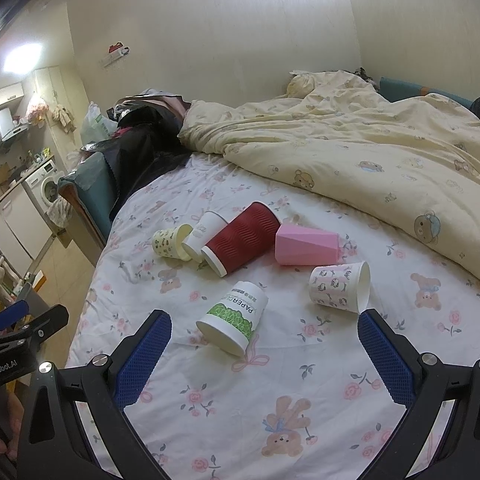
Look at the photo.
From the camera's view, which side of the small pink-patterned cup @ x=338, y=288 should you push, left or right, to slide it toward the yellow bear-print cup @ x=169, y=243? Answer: right
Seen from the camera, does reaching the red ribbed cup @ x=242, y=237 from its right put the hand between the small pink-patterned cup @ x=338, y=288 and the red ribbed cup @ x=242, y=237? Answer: yes
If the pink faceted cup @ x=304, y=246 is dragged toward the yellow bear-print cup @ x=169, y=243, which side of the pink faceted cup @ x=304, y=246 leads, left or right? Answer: left
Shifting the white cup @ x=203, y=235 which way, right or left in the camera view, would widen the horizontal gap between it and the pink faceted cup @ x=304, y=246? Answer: left
